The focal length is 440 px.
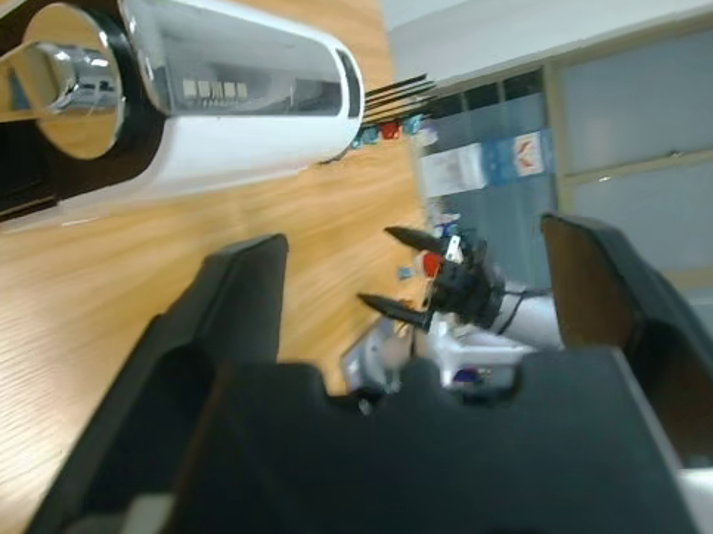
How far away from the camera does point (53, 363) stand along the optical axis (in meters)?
0.35

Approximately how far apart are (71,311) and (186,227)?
0.14 meters

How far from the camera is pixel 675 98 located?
1899 mm

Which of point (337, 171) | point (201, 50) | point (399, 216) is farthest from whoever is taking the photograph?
point (399, 216)

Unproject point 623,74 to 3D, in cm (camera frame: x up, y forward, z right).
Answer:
(92.6, 198.2, 127.9)

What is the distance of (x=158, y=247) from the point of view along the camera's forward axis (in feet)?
1.44

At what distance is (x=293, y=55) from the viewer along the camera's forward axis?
276 mm

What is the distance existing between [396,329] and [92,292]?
50.3cm

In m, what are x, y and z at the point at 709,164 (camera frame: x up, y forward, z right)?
(0.481, 1.886, 1.646)

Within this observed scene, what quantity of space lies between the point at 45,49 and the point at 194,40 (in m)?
0.06

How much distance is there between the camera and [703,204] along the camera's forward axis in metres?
1.93

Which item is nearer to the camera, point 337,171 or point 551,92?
point 337,171

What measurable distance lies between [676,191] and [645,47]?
68.9 cm

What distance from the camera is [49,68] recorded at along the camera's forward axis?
193 mm

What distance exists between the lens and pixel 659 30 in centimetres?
186.6

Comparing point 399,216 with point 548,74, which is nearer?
point 399,216

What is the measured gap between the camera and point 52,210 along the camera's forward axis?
0.926 feet
